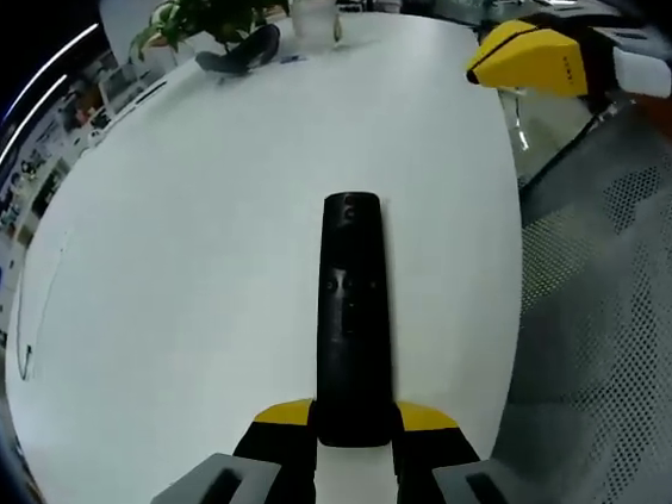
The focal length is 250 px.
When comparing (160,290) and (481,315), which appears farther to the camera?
(160,290)

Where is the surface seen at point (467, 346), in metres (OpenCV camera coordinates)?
(0.078, 0.055, 0.128)

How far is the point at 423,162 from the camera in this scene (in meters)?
0.204

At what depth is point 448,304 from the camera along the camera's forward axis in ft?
0.467

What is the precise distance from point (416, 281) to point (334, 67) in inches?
15.12

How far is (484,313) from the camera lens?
136 mm

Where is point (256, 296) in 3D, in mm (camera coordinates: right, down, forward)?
(-52, 28, 158)

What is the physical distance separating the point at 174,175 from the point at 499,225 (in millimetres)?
329

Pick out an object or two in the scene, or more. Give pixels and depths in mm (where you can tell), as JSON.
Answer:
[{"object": "black remote control", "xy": [353, 316], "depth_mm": 120}, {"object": "clear glass", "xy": [315, 20]}, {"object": "white table", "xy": [203, 268], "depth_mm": 173}, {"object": "potted plant", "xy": [209, 0]}]

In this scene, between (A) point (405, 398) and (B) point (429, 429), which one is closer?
(B) point (429, 429)

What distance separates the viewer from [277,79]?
13.23 inches

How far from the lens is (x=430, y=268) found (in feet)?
0.510

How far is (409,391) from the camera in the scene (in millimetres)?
120

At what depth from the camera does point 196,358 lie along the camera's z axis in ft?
0.462

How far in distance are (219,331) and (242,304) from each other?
0.081 feet

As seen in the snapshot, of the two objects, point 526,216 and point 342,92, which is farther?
point 342,92

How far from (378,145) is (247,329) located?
18.9cm

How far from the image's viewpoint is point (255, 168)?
220mm
